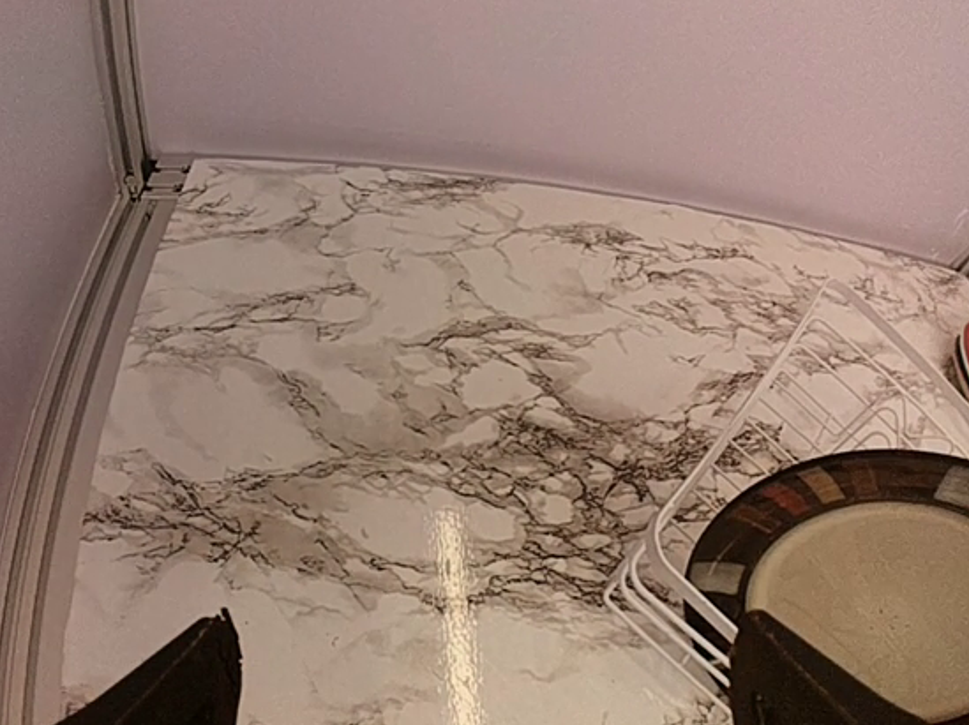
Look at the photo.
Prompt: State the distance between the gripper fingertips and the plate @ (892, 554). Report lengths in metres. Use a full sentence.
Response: From the end effector fingertips to the plate @ (892, 554) it is 0.225 metres.

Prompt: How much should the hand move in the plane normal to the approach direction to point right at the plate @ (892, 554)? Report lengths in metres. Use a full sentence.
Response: Move the gripper 0.186 metres to the right and 0.086 metres down.

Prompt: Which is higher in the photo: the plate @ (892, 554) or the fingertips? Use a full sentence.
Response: The plate @ (892, 554) is higher in the photo.

